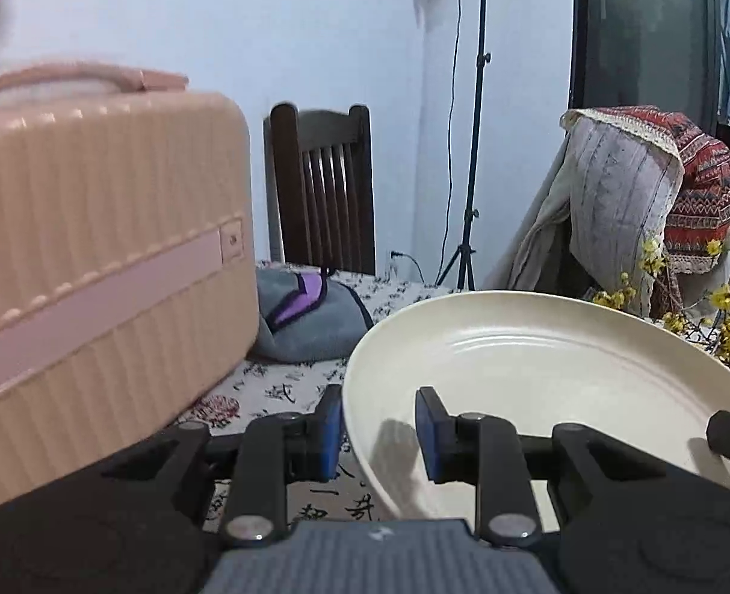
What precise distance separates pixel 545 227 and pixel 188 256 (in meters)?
0.989

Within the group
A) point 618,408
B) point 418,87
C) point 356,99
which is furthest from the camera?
point 418,87

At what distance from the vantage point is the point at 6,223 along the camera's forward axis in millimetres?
164

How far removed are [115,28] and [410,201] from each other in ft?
4.855

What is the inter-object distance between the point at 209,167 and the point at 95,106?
0.359 ft

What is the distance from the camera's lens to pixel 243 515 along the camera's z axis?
6.6cm

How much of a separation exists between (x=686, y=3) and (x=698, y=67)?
0.315 meters

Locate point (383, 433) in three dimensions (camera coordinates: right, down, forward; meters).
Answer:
(0.007, 0.050, 0.159)

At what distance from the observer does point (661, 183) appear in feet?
2.567

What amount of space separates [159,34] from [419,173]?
4.714ft

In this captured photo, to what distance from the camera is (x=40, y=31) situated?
0.275 metres

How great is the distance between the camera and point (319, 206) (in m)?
0.881

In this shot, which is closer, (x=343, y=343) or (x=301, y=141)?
(x=343, y=343)

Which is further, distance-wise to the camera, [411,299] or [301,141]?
[301,141]

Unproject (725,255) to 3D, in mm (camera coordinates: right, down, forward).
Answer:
(940, -102, 894)

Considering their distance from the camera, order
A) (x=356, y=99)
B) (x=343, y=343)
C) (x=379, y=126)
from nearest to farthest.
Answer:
1. (x=343, y=343)
2. (x=356, y=99)
3. (x=379, y=126)

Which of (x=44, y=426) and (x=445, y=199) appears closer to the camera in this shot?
(x=44, y=426)

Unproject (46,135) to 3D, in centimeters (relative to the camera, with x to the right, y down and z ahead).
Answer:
(-16.3, -8.0, 17.5)

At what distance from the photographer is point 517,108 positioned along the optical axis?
156.0 cm

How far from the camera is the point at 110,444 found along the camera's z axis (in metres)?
0.253

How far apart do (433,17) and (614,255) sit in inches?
47.48

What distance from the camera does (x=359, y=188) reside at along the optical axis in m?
1.056

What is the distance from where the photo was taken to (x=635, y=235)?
31.61 inches
